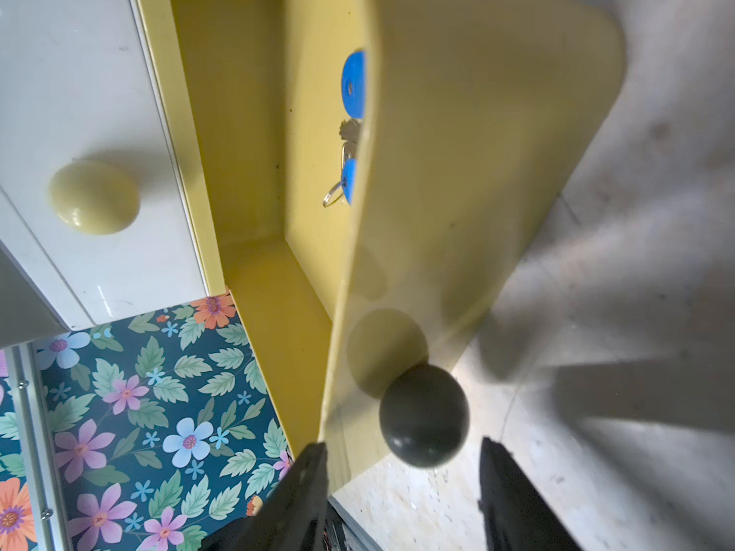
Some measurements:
distance to point 363,478 minus distance to point 678,210 (millimetres)	227
point 607,187 z-depth (millimetres)	67
point 64,209 camera distance (millimetres)	139
camera range to point 606,201 (millimetres)	67
